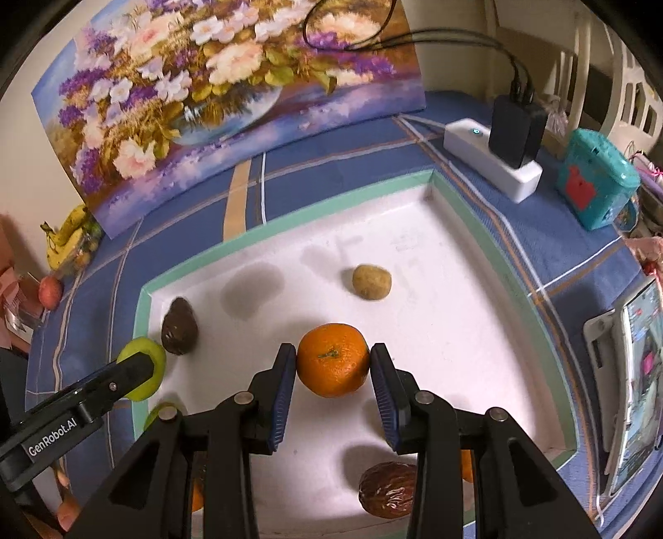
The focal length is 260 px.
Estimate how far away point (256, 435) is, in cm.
6.3
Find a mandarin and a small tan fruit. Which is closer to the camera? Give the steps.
Mandarin: at (334, 360), depth ≈ 11.0 cm
Small tan fruit: at (372, 282), depth ≈ 15.7 cm
Comparison: 11.0 < 15.7
Closer: mandarin
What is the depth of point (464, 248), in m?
0.170
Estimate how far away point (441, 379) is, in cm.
13.6
